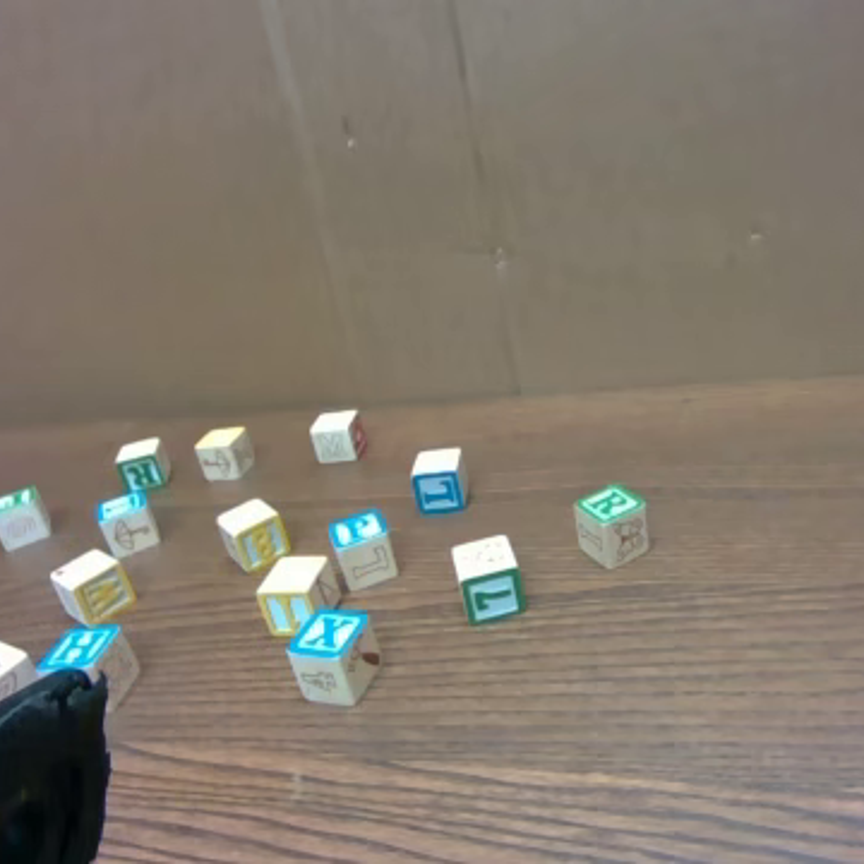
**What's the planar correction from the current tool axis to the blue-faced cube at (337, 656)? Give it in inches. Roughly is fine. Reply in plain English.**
In the tool frame, pointing the fingers straight at the blue-faced cube at (337, 656) calls for a shift of 3 inches to the left and 6 inches down.

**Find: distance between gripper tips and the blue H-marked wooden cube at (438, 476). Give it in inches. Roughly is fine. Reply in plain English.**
The blue H-marked wooden cube at (438, 476) is 16 inches away.

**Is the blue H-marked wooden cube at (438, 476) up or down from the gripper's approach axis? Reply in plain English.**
In the gripper's frame, the vertical direction toward the blue H-marked wooden cube at (438, 476) is down.

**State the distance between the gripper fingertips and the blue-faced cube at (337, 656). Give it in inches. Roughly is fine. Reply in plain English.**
About 11 inches.

